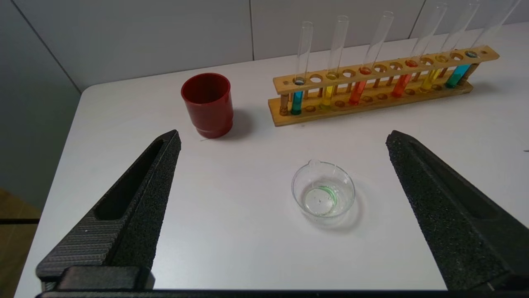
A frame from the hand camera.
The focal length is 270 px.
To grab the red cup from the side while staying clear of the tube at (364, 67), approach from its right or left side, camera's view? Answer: left
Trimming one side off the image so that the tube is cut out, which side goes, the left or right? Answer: right
